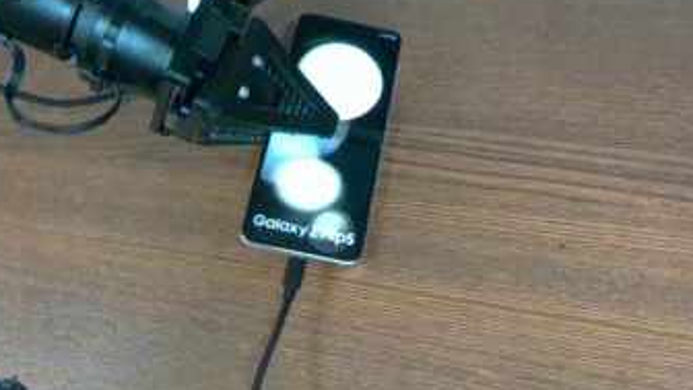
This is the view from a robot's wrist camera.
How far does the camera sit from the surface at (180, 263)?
Roughly 16.7 in from the viewpoint.

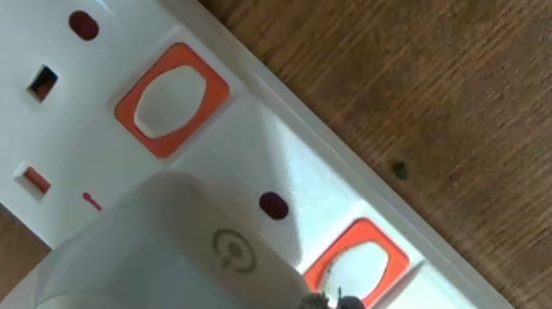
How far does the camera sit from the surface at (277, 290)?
Roughly 4.0 in from the viewpoint.

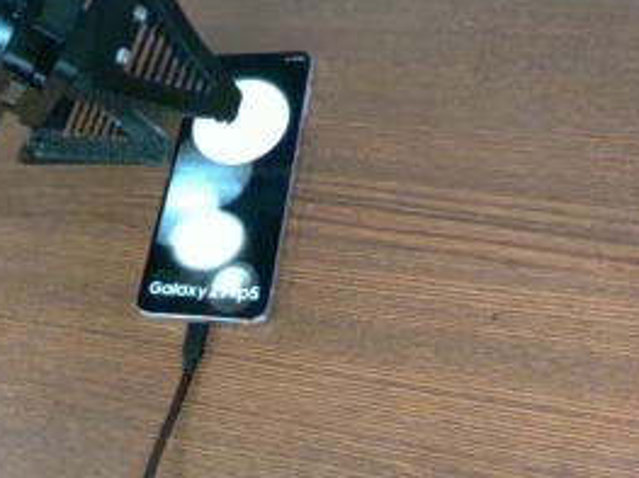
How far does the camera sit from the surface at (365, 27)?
Roughly 18.2 in from the viewpoint.

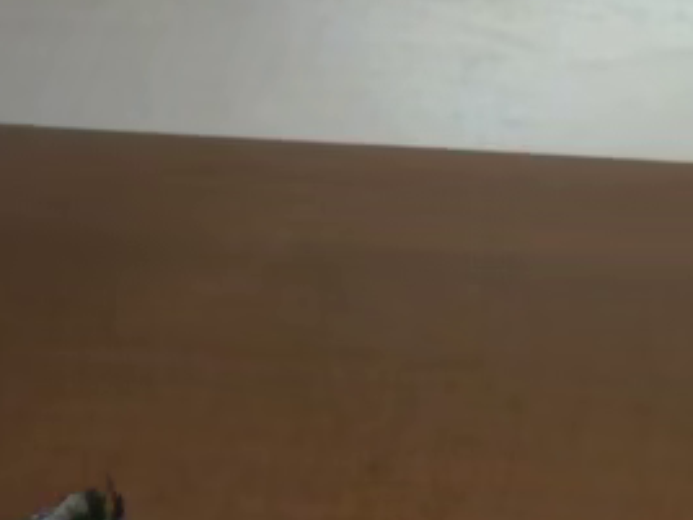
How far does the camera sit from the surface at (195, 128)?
Roughly 26.8 in from the viewpoint.

